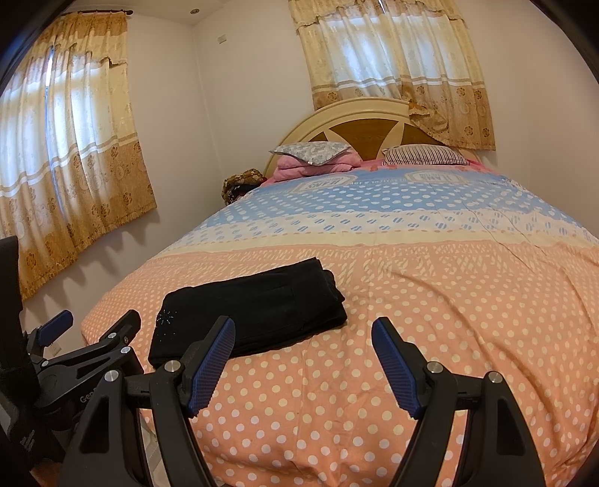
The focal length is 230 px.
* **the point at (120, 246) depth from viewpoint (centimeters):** 117.3
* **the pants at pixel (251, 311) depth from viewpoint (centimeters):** 30.3
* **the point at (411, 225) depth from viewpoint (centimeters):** 51.1
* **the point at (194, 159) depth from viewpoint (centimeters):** 179.9
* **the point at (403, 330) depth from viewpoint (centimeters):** 24.1
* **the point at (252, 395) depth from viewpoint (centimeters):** 21.9
